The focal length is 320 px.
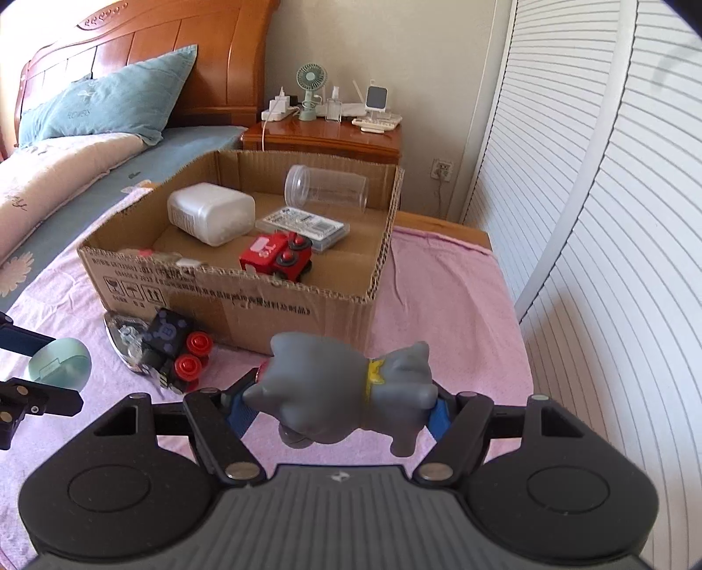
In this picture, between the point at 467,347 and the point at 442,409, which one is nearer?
the point at 442,409

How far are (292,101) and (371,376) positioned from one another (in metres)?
1.190

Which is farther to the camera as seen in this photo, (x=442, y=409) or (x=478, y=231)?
(x=478, y=231)

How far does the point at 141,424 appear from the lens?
0.222ft

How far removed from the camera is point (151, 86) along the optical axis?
30.48 inches

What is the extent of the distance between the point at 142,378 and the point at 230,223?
170mm

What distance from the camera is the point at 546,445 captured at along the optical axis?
0.188 feet

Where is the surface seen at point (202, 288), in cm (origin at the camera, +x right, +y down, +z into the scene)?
(-9.1, -0.8, 20.3)

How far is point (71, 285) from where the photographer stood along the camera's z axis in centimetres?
28.2

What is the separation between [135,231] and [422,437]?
1.049 ft

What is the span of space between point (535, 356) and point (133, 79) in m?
1.391

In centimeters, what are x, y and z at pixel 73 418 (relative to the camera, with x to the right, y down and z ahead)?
(-20.9, 9.3, 18.0)

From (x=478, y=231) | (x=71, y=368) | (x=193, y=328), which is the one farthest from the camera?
(x=478, y=231)

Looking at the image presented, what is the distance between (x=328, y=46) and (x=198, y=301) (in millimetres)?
1198

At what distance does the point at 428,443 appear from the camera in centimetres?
20.0

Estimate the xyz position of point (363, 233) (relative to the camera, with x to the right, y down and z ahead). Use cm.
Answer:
(2.6, -7.2, 35.2)

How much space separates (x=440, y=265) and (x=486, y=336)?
0.349ft

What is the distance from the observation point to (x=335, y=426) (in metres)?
0.108

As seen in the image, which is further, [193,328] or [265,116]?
[265,116]

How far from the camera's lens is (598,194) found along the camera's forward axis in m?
0.369

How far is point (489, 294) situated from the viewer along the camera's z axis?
31.9cm

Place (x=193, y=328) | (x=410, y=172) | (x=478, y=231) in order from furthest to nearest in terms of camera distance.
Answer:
1. (x=410, y=172)
2. (x=478, y=231)
3. (x=193, y=328)

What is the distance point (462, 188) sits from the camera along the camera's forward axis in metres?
1.244
